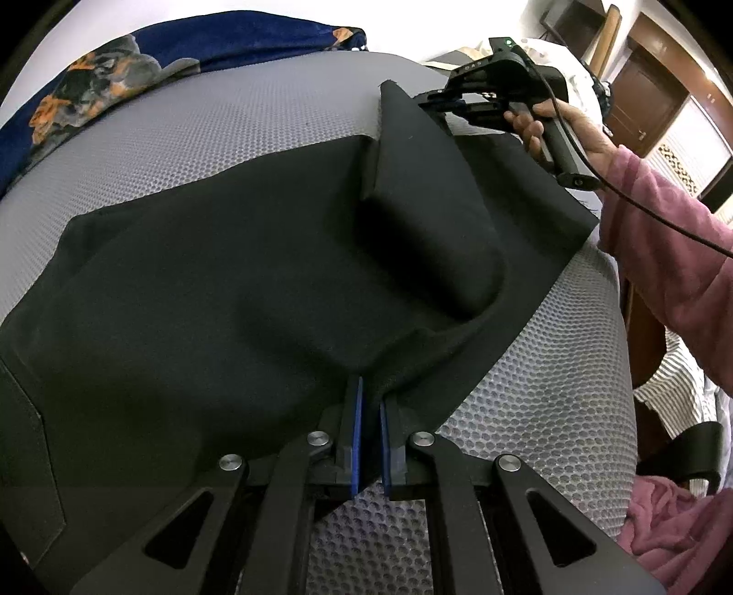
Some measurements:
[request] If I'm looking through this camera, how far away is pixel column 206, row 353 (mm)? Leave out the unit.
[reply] 121
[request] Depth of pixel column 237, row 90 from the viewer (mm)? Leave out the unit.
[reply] 245
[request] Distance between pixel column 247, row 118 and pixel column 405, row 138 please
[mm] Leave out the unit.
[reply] 163
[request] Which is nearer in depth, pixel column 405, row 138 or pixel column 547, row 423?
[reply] pixel column 547, row 423
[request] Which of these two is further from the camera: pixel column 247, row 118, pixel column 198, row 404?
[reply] pixel column 247, row 118
